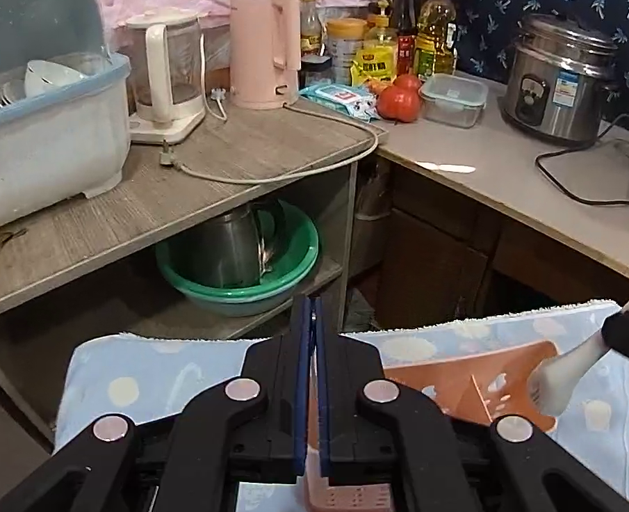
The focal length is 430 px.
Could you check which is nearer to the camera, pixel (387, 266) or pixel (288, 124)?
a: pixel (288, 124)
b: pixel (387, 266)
a
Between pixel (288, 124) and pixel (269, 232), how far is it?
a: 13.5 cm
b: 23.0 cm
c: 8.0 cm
b
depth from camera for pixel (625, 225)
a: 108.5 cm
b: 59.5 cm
b
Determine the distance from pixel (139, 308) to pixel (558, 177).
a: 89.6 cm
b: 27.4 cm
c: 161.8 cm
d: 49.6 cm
a
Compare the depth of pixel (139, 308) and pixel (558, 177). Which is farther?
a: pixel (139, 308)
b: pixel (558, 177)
a
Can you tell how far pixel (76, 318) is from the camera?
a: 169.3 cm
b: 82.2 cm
b
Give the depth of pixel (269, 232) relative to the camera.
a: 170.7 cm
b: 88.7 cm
b
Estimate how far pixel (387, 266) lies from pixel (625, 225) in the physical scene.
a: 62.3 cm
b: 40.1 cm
a
